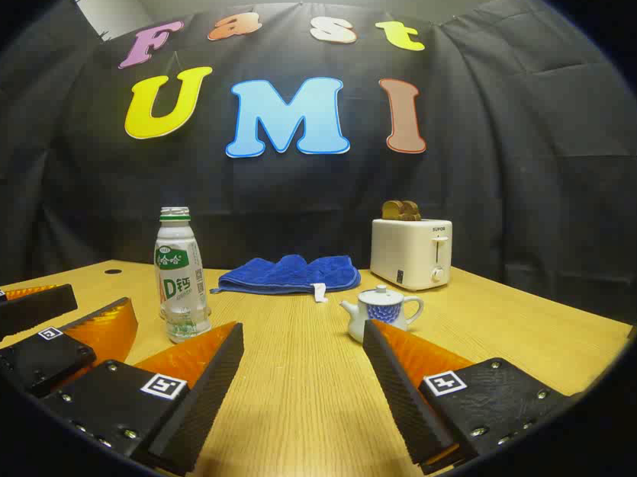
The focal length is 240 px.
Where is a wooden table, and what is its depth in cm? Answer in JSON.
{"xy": [302, 398], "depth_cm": 16.6}
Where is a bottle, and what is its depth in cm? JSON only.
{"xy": [178, 276], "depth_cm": 24.3}
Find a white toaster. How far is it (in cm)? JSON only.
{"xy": [411, 251], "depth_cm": 45.7}
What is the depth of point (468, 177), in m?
0.635
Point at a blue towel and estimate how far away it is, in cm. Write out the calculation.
Location: (288, 274)
Edges: (223, 274), (359, 274)
Size in the image = 359 − 223 = 136 px
True size ≈ 31.4 cm
Distance = focal length × true size / size in the image = 240 × 31.4 / 136 = 55.4 cm
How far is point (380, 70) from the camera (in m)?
0.685
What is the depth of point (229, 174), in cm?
67.0
